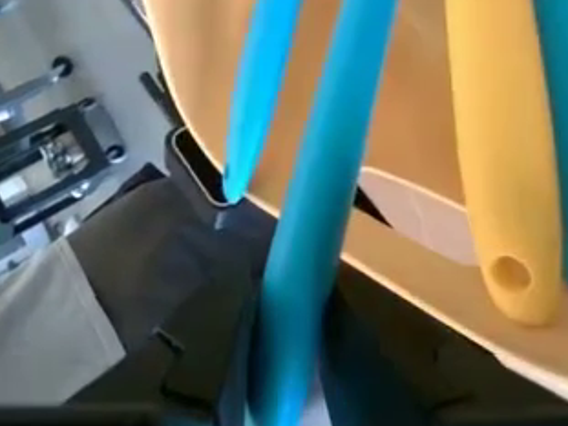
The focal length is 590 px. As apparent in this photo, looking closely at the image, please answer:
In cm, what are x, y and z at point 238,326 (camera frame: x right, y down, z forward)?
(-0.6, 1.5, 8.1)

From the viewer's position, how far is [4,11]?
11.212 ft

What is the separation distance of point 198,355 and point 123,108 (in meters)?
3.03

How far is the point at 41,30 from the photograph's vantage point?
335.9 centimetres

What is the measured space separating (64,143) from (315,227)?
3.25 metres

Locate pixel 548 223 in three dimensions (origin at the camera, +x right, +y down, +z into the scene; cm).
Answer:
(4.5, 0.2, 10.7)

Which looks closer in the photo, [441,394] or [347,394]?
[441,394]

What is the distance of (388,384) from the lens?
7.5 centimetres

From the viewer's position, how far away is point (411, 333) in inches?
3.05

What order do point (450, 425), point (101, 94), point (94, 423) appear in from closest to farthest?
1. point (94, 423)
2. point (450, 425)
3. point (101, 94)

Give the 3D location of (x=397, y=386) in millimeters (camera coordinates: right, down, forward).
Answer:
(13, 20, 72)

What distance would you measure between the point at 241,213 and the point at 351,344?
188 millimetres

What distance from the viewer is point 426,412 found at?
6.4 centimetres

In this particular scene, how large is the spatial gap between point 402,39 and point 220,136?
0.230 feet

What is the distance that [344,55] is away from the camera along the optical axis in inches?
3.51

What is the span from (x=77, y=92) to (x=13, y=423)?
3.51 m

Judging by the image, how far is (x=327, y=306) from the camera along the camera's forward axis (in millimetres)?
97

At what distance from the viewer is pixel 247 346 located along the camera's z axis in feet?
0.30

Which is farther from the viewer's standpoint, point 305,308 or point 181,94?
point 181,94

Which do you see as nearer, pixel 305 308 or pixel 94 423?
pixel 94 423

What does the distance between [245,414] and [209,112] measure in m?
0.10

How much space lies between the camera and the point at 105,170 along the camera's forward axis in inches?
121.49

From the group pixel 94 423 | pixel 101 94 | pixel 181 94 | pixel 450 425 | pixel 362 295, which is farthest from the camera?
pixel 101 94
